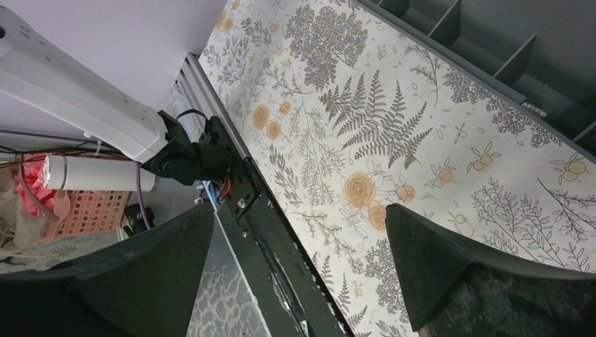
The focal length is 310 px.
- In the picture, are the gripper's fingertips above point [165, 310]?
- Yes
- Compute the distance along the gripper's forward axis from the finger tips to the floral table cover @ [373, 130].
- 7.1 inches
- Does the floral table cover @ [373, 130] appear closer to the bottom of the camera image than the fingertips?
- No
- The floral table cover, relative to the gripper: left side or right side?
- Right
